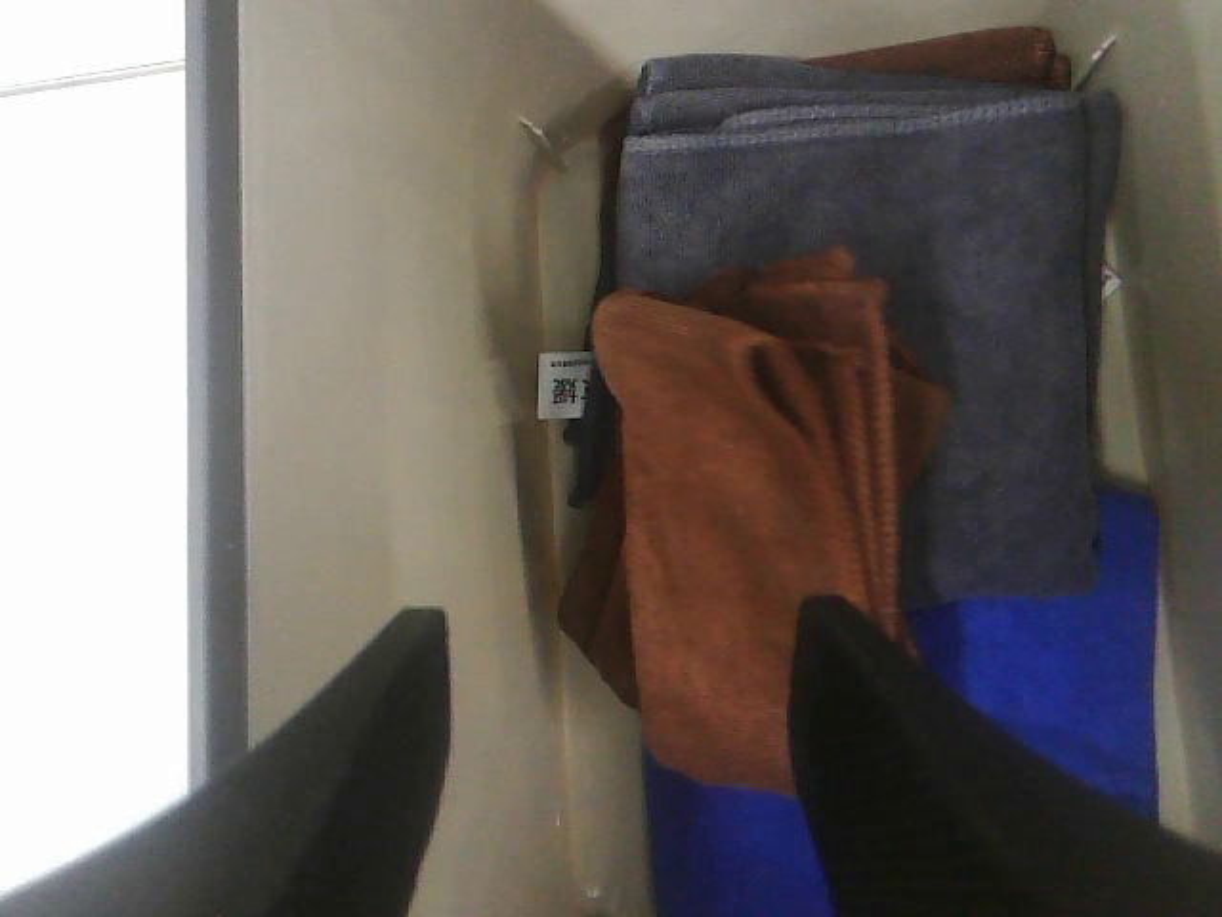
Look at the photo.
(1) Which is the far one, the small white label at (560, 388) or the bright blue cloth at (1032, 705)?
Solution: When the small white label at (560, 388) and the bright blue cloth at (1032, 705) are compared by camera distance, the farther is the small white label.
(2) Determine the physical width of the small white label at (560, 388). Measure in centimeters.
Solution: Measured across, the small white label at (560, 388) comes to 2.0 centimeters.
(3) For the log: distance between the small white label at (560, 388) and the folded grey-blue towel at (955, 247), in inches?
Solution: From the small white label at (560, 388) to the folded grey-blue towel at (955, 247) it is 5.8 inches.
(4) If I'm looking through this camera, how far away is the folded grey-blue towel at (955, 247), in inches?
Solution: The folded grey-blue towel at (955, 247) appears at a camera distance of 12.4 inches.
